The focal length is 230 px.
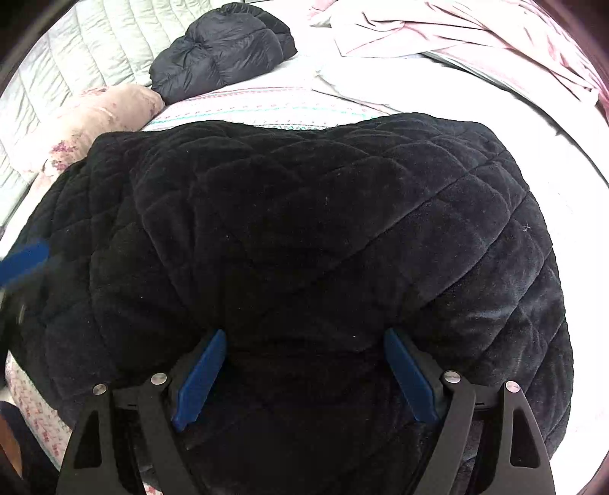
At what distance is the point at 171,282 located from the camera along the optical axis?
113mm

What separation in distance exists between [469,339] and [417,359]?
0.149ft

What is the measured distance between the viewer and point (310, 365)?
103 millimetres

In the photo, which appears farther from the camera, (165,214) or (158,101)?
(158,101)

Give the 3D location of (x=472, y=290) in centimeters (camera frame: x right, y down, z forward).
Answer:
(9.3, 1.5, 10.3)

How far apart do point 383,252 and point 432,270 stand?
0.03 meters

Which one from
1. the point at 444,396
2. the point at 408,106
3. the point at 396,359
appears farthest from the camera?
the point at 408,106

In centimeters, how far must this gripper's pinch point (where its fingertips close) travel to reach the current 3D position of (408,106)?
37.0

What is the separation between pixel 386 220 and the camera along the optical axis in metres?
0.12

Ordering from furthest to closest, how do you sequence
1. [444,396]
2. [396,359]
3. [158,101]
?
[158,101] → [396,359] → [444,396]

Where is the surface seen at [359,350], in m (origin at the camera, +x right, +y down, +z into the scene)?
(0.028, 0.043, 0.106)

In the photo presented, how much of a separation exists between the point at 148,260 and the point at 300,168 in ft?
0.34

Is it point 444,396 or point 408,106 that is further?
point 408,106

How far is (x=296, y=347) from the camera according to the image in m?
0.11

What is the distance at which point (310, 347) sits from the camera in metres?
0.11

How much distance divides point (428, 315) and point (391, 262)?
0.111 feet

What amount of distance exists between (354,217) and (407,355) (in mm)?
71

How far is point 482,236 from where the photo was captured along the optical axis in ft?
0.35

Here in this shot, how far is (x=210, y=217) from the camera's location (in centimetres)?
12.1

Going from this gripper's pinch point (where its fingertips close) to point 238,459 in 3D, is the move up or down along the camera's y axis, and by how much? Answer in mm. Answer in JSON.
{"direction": "down", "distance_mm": 53}

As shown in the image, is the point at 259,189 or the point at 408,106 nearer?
the point at 259,189

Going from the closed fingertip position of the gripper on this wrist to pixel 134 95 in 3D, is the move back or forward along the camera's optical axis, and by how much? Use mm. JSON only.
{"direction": "forward", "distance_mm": 189}

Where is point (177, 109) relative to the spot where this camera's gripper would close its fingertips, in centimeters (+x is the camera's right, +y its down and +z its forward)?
(-28.8, -38.7, 26.9)

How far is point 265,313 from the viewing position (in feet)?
0.36

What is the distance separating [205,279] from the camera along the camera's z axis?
0.11m

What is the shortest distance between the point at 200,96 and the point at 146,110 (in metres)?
0.14

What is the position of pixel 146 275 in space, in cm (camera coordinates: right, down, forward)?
(-8.6, 0.7, 11.0)
